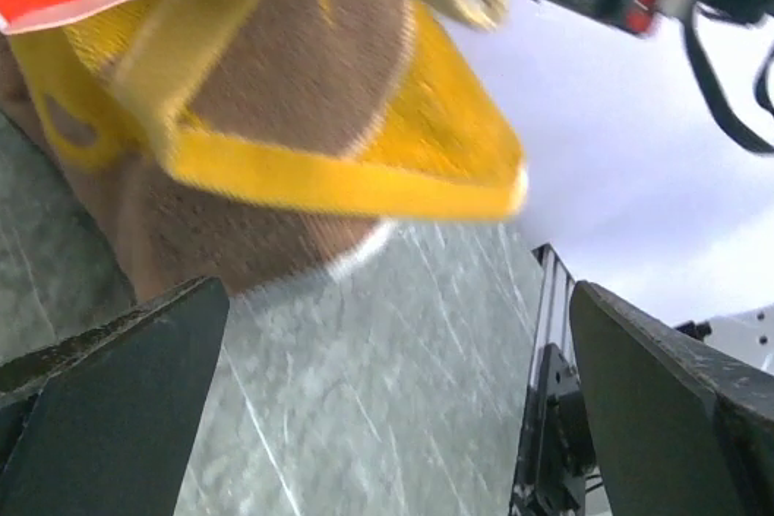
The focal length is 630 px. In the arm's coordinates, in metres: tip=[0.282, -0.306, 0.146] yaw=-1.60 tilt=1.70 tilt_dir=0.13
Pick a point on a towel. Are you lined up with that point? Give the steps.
Towel: pixel (259, 113)
Where the gripper would land if lowered straight down: (74, 479)
Error right in the picture ≈ -0.046 m (measured parallel to the ground, though from here the point appears right of the landing spot)
Error up in the picture ≈ 0.025 m
Picture right, in the arm's axes = (cos(yaw), sin(yaw)) = (cos(-1.60), sin(-1.60)) = (-0.029, -1.000)
Picture up, in the arm's axes = (-sin(yaw), cos(yaw)) = (1.000, -0.029)
Move = error right * picture right + error up * picture up = -0.046 * (-0.029, -1.000) + 0.025 * (1.000, -0.029) = (0.026, 0.045) m
Goal = tip + move = (0.282, -0.306) + (0.026, 0.045) = (0.308, -0.261) m
Length of the move = sqrt(0.026^2 + 0.045^2) = 0.052 m
Lined up (within 0.02 m)? 0.052 >= 0.02, so no
